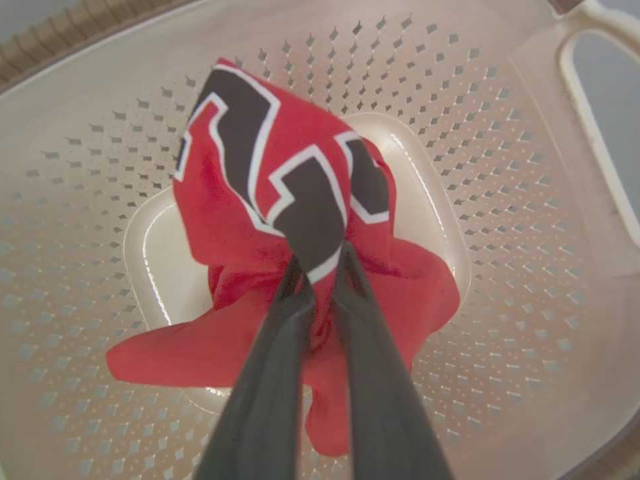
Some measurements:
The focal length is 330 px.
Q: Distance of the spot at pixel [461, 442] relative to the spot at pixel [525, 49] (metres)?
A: 0.203 metres.
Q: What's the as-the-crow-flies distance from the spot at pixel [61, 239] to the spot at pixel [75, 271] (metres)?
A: 0.021 metres.
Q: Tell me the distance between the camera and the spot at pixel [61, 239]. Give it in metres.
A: 0.186 metres.
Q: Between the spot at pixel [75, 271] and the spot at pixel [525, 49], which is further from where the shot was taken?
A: The spot at pixel [75, 271].
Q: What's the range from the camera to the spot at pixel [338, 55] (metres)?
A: 0.174 metres.
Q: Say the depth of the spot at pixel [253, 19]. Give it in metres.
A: 0.137 metres.
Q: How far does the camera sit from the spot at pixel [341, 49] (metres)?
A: 0.171 metres.
